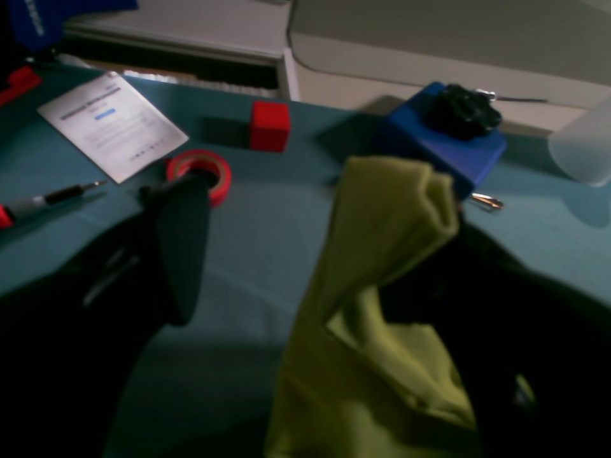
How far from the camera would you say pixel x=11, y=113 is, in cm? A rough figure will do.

26

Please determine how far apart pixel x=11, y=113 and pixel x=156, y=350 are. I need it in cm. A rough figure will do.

22

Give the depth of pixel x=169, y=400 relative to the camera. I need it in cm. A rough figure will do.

20

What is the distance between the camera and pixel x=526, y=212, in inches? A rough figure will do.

13

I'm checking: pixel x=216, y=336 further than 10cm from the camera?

Yes

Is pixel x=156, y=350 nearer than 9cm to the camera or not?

No

